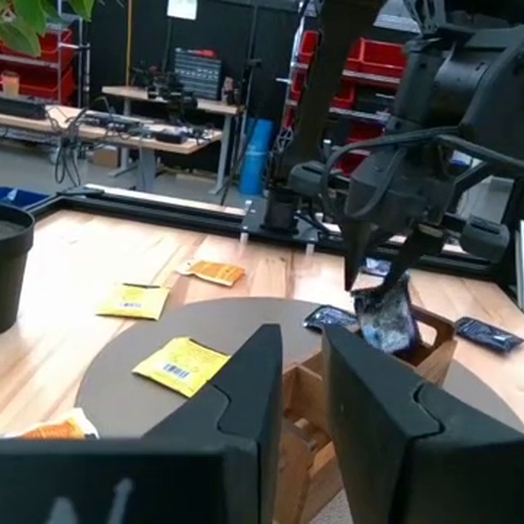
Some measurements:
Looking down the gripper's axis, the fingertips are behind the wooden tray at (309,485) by 4 in.
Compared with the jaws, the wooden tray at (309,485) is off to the right.
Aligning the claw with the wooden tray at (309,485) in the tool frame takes 1 in to the right and 6 in down.
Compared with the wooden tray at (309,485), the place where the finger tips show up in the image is higher.
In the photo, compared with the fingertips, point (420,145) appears higher.
